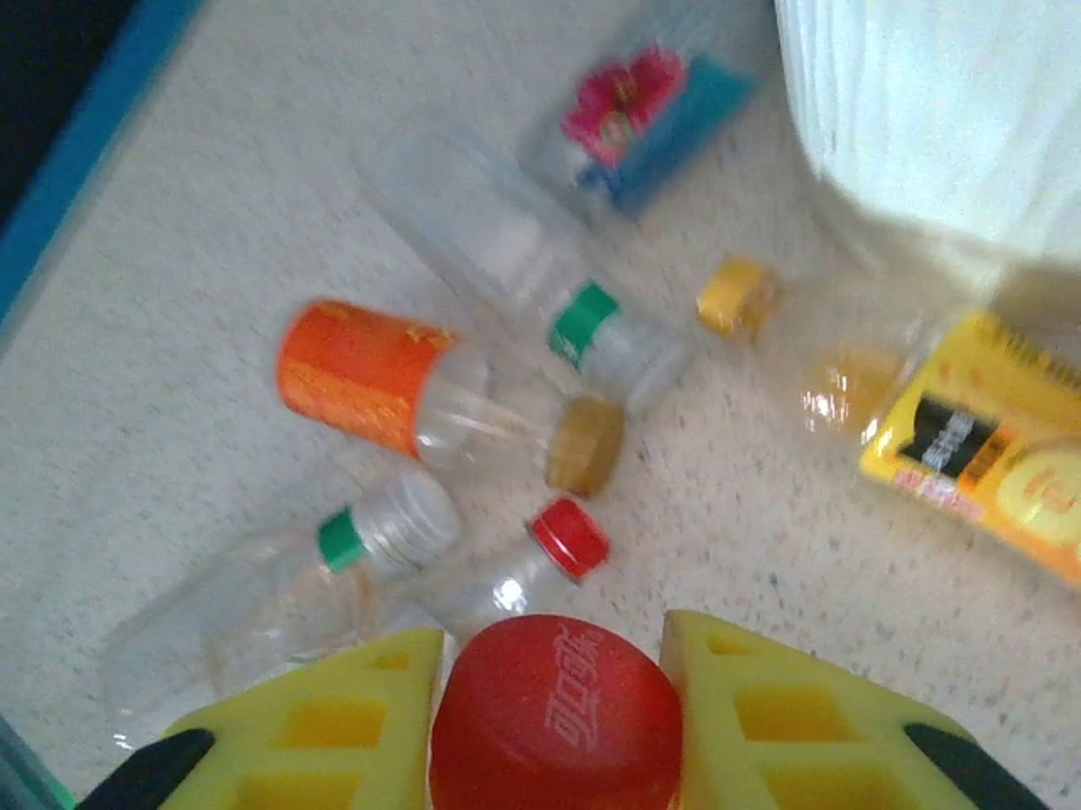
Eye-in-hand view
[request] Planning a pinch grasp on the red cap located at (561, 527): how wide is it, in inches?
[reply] Around 0.8 inches
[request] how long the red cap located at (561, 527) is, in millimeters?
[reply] Around 29 millimeters
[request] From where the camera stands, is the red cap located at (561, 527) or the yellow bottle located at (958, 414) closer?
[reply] The yellow bottle
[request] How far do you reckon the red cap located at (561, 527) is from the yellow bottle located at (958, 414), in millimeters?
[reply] Around 132 millimeters
